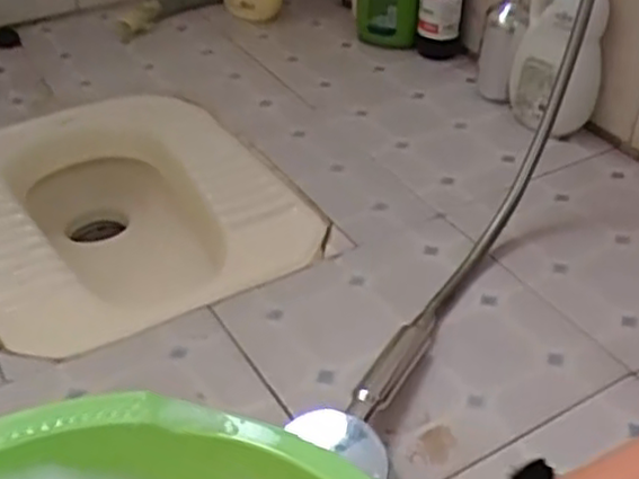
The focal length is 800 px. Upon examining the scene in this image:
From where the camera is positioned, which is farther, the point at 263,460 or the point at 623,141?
the point at 623,141

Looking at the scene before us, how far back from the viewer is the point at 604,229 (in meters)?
0.930

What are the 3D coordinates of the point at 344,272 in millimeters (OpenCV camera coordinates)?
(27, 35, 865)

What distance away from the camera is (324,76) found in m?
1.186

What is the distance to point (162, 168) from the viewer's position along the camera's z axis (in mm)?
1121

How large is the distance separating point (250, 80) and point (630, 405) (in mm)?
729

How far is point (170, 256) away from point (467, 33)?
23.36 inches

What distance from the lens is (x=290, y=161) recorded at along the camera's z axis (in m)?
1.030

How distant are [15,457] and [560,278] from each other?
584 mm

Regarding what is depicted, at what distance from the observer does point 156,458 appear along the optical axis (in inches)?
19.20

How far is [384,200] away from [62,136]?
0.453 meters

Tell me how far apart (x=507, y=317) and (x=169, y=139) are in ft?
1.792

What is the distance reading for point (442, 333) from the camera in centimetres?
78.0

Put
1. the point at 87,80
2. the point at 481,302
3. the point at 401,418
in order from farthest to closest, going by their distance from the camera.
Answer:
the point at 87,80, the point at 481,302, the point at 401,418

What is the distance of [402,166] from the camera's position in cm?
101.4

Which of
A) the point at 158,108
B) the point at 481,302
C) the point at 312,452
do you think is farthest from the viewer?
the point at 158,108

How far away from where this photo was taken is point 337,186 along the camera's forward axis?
0.991m

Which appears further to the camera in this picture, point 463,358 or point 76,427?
point 463,358

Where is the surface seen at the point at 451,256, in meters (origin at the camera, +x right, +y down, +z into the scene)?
(0.147, 0.019, 0.884)

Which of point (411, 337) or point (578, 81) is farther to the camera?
point (578, 81)

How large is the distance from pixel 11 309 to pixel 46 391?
127 mm

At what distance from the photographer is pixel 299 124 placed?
110.4 centimetres

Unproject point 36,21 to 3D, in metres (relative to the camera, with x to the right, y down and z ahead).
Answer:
(-0.457, -0.352, 1.325)
